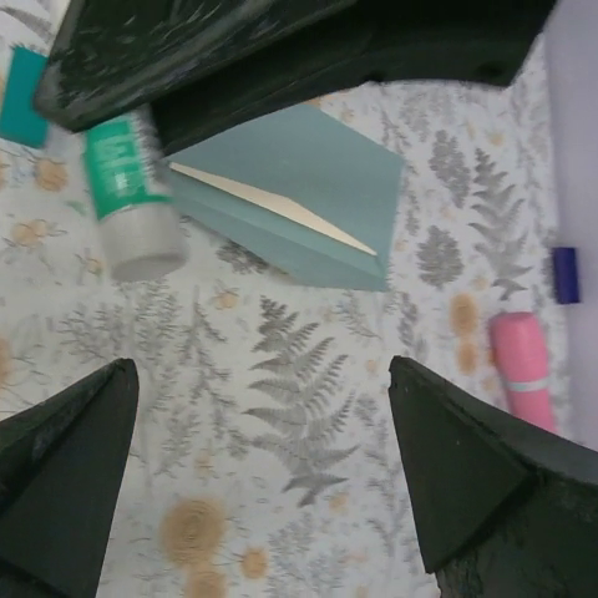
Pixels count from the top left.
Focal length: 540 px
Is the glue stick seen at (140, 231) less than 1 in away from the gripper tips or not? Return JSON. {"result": false}
